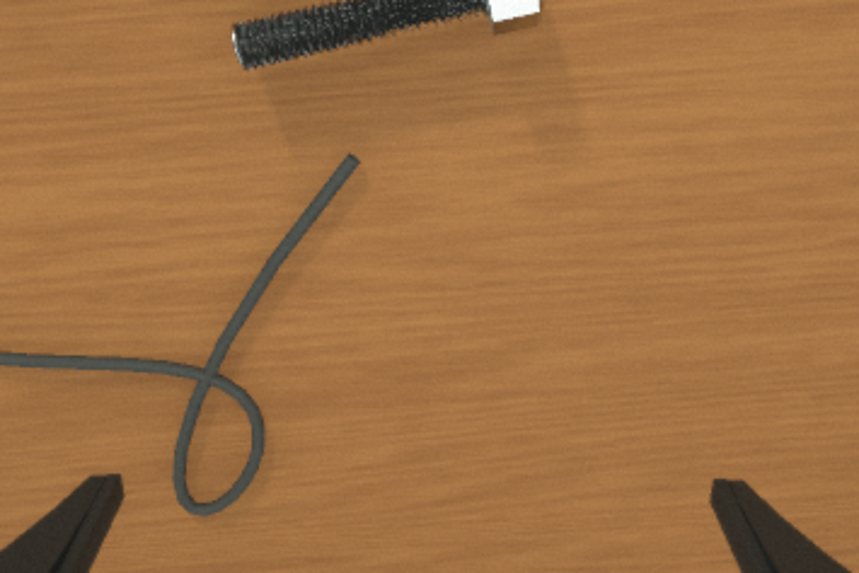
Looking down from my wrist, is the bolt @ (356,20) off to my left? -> Yep.
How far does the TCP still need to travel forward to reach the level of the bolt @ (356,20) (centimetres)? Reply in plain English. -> The approach depth from the fingertips to the bolt @ (356,20) is about 16.1 cm.
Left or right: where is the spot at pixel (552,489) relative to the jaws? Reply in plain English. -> The side of the gripper that the spot at pixel (552,489) is on is the right.
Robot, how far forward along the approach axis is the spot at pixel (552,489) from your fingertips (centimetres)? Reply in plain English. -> The remaining forward travel before the fingers are even with the spot at pixel (552,489) is 18.8 cm.
